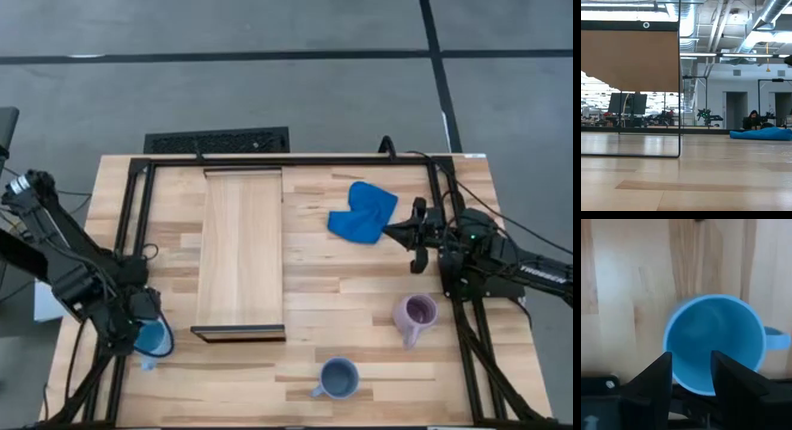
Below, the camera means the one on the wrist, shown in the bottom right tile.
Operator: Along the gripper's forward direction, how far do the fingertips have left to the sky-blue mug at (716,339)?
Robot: 0.129 m
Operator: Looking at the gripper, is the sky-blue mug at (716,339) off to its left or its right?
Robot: right
